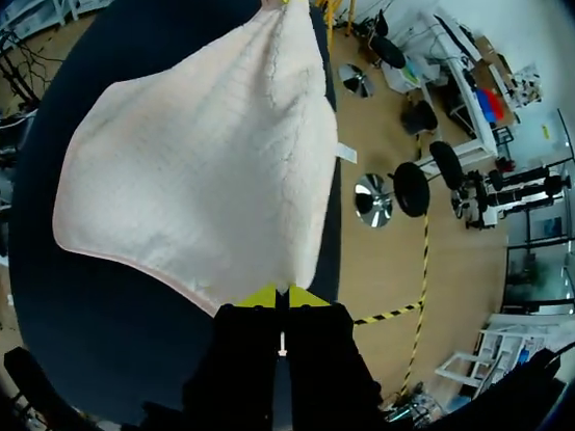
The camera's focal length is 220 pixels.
Prompt: What's the camera's distance to the spot at (371, 133), in cm? No need to be exact.
Response: 143

Prompt: How far from the camera would you say the spot at (129, 236) is, in cm? No need to be exact.
Response: 22

Prompt: Distance of the spot at (369, 82) from the lens, in cm? No need to be exact.
Response: 150

Prompt: Where along the depth axis is the spot at (148, 307), counting from the camera, in cm? No need to be exact.
Response: 27

